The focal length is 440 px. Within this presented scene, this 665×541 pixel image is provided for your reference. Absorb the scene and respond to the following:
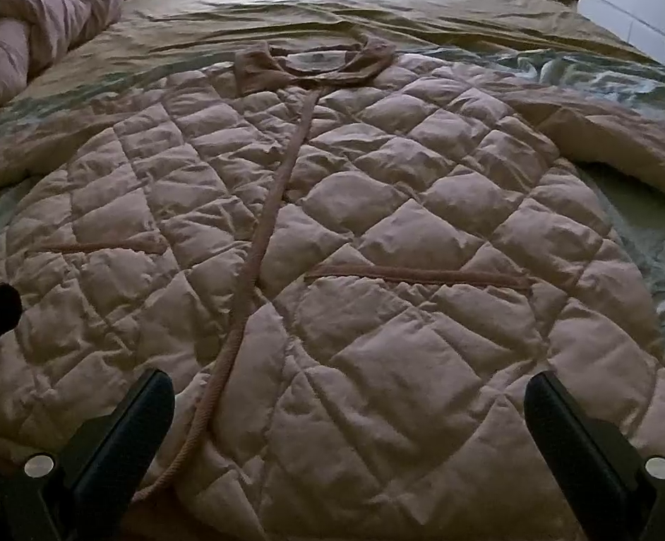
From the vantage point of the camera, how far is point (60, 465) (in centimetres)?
6.9

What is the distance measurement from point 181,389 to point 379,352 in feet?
0.359

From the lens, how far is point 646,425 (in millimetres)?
166

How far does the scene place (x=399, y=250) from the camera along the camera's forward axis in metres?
0.282

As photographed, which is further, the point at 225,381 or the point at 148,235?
the point at 148,235

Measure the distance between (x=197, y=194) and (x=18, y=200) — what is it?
0.297m

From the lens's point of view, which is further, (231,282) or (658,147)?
(658,147)

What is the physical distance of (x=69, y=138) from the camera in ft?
1.528

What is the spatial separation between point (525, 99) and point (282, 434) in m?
0.403

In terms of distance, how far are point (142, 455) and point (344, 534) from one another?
120 millimetres

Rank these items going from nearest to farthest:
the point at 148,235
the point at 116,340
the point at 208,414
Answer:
the point at 208,414, the point at 116,340, the point at 148,235

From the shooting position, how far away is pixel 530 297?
244mm

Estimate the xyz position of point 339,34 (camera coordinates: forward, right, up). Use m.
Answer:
(0.740, 0.011, 0.450)

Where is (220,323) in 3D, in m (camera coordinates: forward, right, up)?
(0.252, -0.067, -0.032)

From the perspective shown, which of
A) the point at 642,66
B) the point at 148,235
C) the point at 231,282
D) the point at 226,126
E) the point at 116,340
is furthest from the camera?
the point at 642,66

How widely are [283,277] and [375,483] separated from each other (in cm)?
14.3

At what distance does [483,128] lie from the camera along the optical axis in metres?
0.387

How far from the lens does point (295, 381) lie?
8.54 inches

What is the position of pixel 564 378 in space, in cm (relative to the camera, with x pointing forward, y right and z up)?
(20.0, 12.2, -5.8)

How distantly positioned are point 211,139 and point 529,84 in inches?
14.86

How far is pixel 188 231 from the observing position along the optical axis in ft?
0.999

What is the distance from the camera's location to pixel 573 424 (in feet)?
0.278
